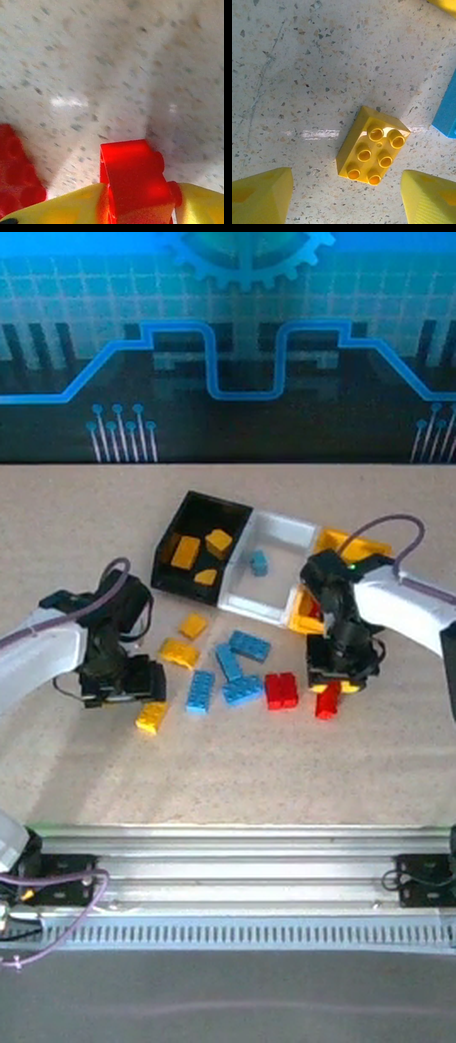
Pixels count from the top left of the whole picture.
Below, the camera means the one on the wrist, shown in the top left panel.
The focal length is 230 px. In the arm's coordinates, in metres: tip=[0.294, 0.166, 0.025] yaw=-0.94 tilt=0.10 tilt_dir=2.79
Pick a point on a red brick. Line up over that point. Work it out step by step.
Red brick: at (131, 171)
Going straight down, the gripper lands at: (141, 194)
Gap right in the image ≈ -0.004 m
Gap up in the image ≈ 0.013 m
Image right, in the arm's axes = (cos(yaw), sin(yaw)) = (cos(-0.94), sin(-0.94)) = (0.590, -0.808)
Image up, in the arm's axes = (-sin(yaw), cos(yaw)) = (0.808, 0.590)
Move = gap right × image right + gap up × image up = -0.004 × (0.590, -0.808) + 0.013 × (0.808, 0.590) = (0.008, 0.011) m
New position = tip + move = (0.294, 0.166) + (0.008, 0.011) = (0.302, 0.177) m
Length of the move = √(0.008² + 0.011²) = 0.014 m
Lined up before the move (within 0.02 m)? 0.014 < 0.02, so yes
